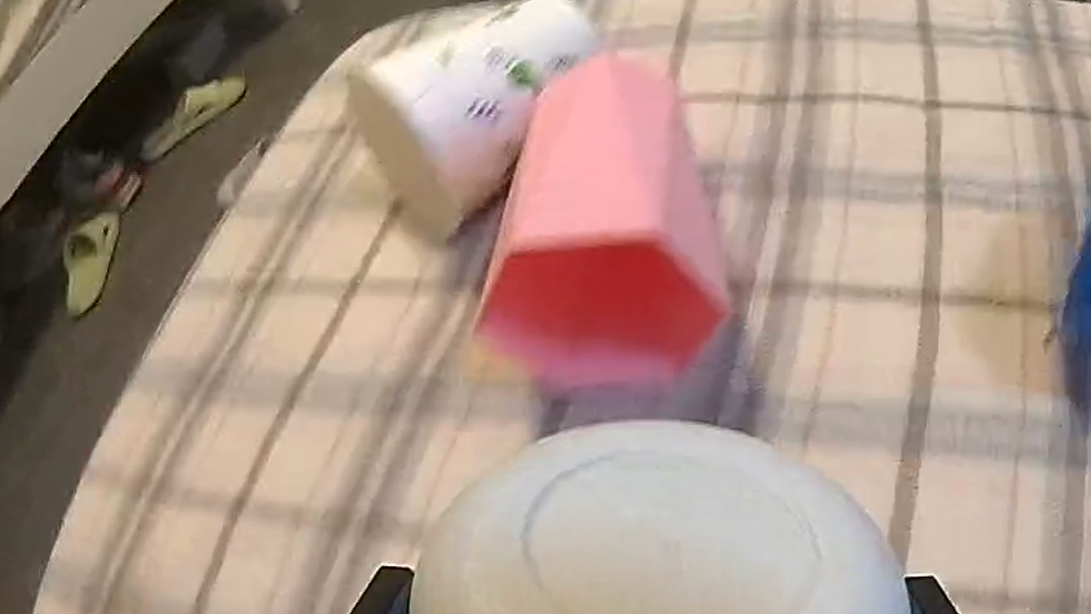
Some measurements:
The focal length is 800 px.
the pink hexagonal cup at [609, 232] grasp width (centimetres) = 6
